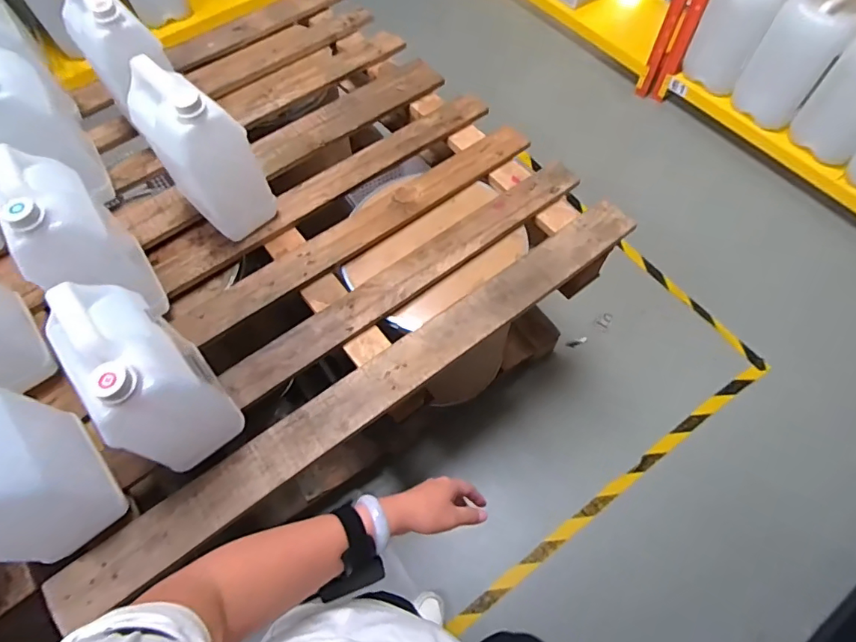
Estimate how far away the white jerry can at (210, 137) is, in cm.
90.9
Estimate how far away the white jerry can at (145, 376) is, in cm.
67.5
